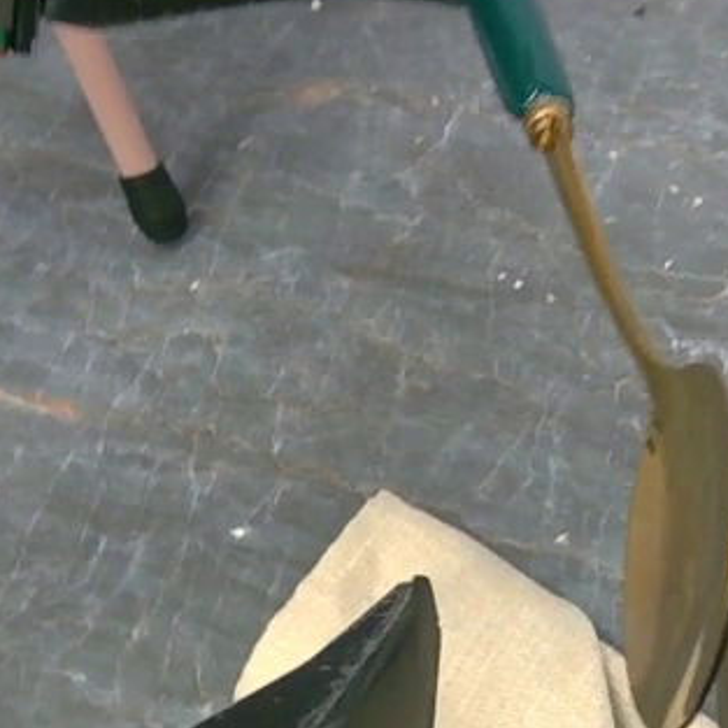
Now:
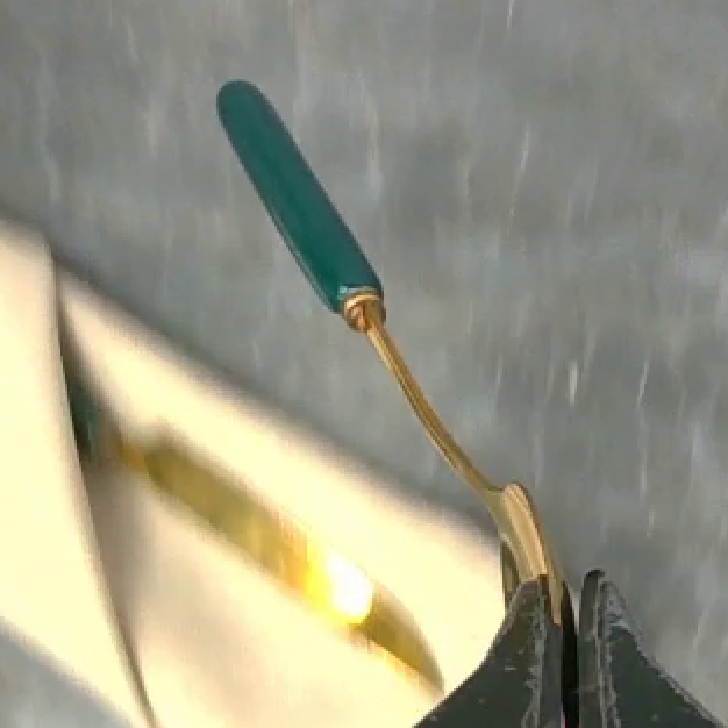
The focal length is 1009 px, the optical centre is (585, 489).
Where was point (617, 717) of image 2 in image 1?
on the gripper
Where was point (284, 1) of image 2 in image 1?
out of view
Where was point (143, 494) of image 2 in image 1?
out of view
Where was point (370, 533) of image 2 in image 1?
out of view
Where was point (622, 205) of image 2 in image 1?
out of view
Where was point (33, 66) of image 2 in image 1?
[543, 440]
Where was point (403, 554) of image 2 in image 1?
out of view
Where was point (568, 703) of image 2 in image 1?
on the gripper
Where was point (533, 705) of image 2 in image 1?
on the gripper
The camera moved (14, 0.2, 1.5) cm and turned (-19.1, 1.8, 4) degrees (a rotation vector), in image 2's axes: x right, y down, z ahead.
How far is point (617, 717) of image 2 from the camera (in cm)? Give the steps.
Match in image 1: it moves with the camera, so can't triangulate
Depth: about 9.3 cm
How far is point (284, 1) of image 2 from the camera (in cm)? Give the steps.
Match in image 1: out of view, so can't triangulate
Depth: about 30.8 cm
